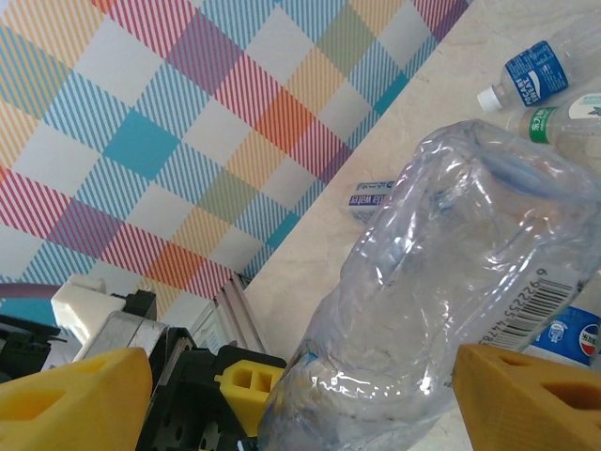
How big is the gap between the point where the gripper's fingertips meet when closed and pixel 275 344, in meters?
0.54

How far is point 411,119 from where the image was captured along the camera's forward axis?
0.61 m

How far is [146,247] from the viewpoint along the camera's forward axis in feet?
2.21

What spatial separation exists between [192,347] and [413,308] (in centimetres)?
14.9

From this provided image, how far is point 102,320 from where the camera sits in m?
0.15

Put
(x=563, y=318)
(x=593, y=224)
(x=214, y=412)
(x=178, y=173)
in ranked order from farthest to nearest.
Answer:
(x=178, y=173), (x=563, y=318), (x=214, y=412), (x=593, y=224)

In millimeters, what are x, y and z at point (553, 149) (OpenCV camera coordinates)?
(293, -88, 416)

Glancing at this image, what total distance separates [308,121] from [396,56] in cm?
21.0

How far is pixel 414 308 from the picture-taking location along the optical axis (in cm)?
12.3

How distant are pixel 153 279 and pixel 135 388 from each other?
2.216 ft

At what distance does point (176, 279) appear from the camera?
0.73 m

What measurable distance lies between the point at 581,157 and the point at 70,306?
484mm

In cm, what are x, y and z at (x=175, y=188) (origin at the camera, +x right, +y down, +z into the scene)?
(-21.0, -6.7, 64.1)

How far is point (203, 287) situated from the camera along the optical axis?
2.528 feet

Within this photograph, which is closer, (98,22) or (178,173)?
(98,22)

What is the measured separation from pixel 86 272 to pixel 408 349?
2.208 feet

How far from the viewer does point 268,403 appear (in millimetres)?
178

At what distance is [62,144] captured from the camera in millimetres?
543

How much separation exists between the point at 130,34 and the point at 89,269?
0.40m

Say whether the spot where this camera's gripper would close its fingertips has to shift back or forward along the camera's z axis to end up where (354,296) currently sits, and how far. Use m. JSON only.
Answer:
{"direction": "forward", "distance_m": 0.041}

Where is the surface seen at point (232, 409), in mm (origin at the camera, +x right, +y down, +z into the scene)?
(-34, 99, 199)

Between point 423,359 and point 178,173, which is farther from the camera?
point 178,173

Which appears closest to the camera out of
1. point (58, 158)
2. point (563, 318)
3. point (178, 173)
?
point (563, 318)

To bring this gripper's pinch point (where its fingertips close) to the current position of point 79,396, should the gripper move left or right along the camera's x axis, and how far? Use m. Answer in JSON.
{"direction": "left", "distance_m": 0.041}

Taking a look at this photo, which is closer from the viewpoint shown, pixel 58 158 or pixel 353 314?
pixel 353 314

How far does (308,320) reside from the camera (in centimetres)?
57.8

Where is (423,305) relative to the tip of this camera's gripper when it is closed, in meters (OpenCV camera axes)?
(0.040, -0.009, 0.029)
